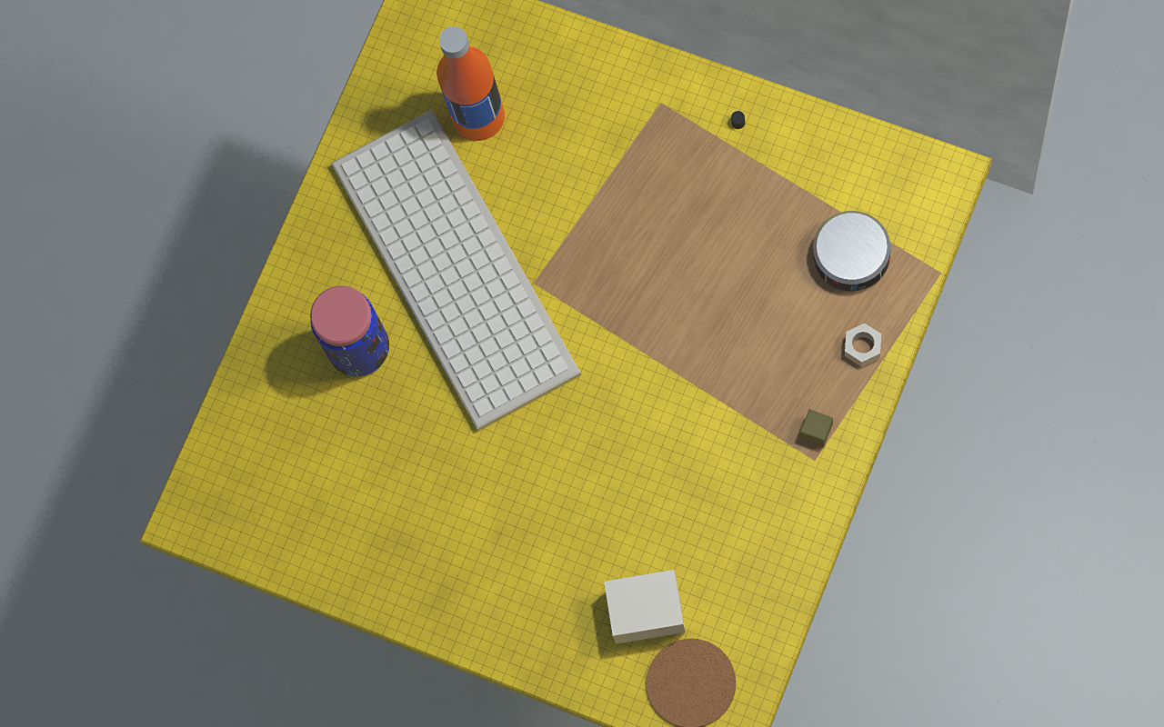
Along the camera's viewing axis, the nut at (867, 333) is 10 feet out.
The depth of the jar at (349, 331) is 10 feet.
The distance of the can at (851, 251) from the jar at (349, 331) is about 2 feet.
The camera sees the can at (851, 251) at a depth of 11 feet.
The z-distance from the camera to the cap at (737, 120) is 11 feet.
